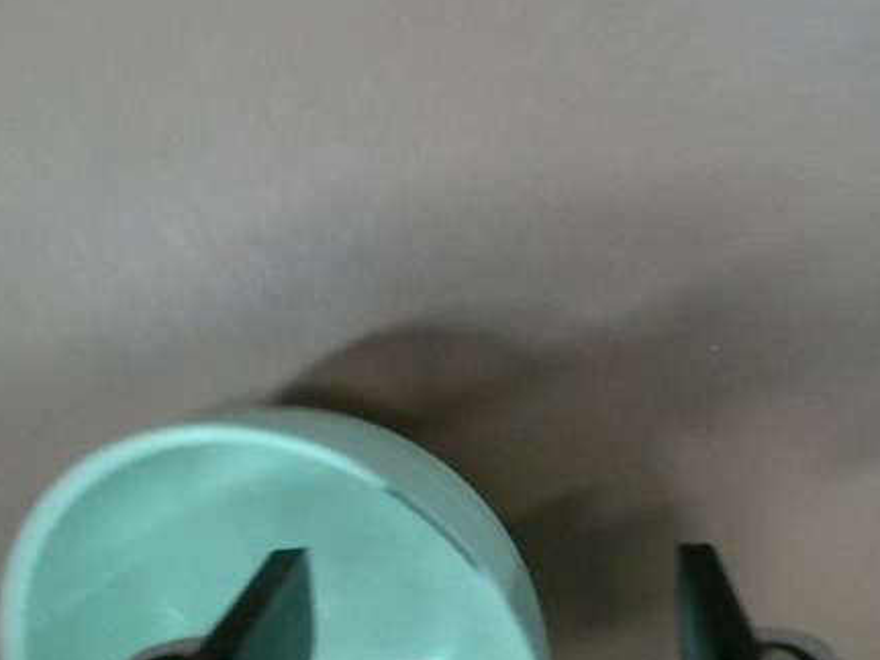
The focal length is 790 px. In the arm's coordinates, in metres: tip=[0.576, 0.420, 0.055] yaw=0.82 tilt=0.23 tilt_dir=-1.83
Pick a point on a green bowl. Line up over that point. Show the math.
Green bowl: pixel (141, 544)
Where the gripper would land: (496, 568)
Gap right in the picture ≈ -0.092 m
Gap up in the picture ≈ -0.010 m (measured in the arm's xy plane; from this camera angle, the point appears above the landing spot)
Picture right, in the arm's axes = (cos(yaw), sin(yaw)) = (cos(0.82), sin(0.82)) = (0.682, 0.731)
Picture up, in the arm's axes = (-sin(yaw), cos(yaw)) = (-0.731, 0.682)
Move = gap right × picture right + gap up × picture up = -0.092 × (0.682, 0.731) + (-0.010) × (-0.731, 0.682) = (-0.055, -0.074) m
Target = tip + move = (0.576, 0.420) + (-0.055, -0.074) = (0.521, 0.346) m
Distance to move = √((-0.055)² + (-0.074)²) = 0.092 m
Lined up before moving (within 0.02 m)? 0.092 ≥ 0.02, so no
